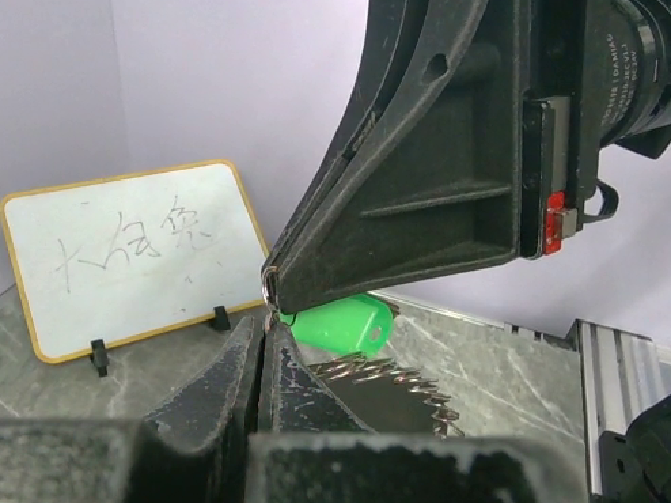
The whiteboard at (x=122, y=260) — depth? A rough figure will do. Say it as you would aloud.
Six hundred forty-two millimetres.
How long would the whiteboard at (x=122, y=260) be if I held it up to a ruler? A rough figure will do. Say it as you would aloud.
Two hundred ninety-eight millimetres.
